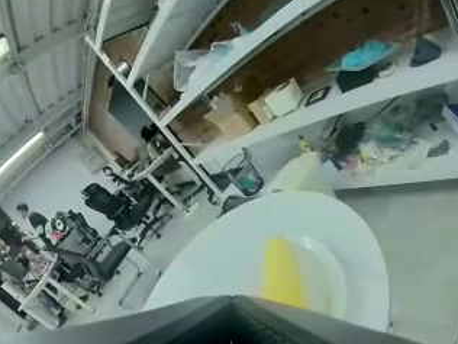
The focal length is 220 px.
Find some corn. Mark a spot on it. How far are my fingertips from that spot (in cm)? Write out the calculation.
Where the fingertips would meet: pixel (220, 293), depth ≈ 10.7 cm
Corn: pixel (283, 267), depth ≈ 27.0 cm
Ahead = object depth - fingertip depth = 27.0 - 10.7 = 16.3 cm
Right of the fingertips ≈ 7.0 cm
Down from the fingertips ≈ 4.6 cm
Straight-line distance = √(ahead² + right² + down²) = √(16.3² + 7.0² + 4.6²) = 18.3 cm
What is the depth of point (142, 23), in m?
1.542
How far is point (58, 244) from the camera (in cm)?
245.0
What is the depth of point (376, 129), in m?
1.061
